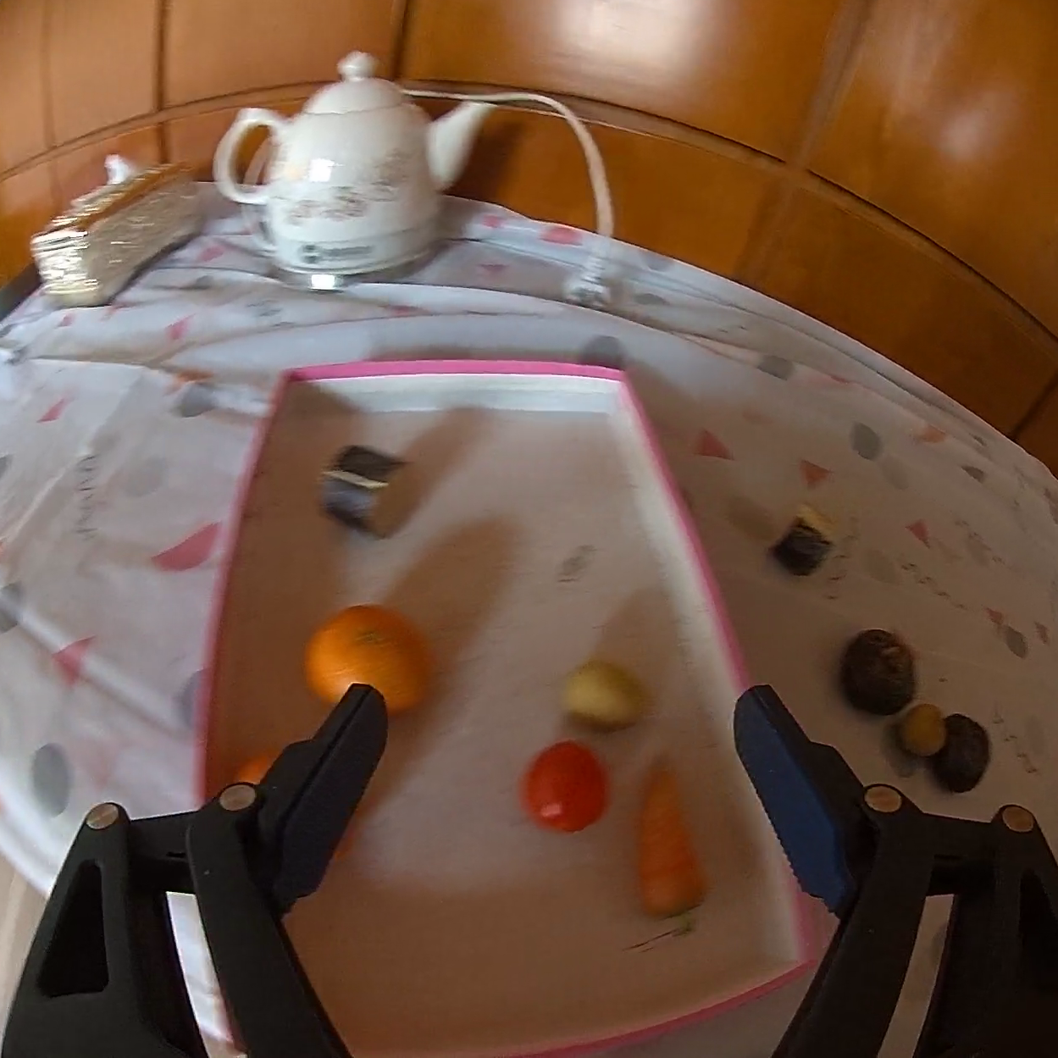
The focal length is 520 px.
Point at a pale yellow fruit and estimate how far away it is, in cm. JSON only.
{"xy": [605, 696], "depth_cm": 17.9}
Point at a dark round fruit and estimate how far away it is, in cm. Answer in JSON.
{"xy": [877, 661], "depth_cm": 21.9}
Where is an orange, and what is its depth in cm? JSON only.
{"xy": [369, 643], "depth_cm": 15.9}
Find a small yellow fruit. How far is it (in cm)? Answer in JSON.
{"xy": [920, 731], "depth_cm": 20.6}
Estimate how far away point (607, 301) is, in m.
0.38
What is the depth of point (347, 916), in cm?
13.2
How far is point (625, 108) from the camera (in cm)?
34.0
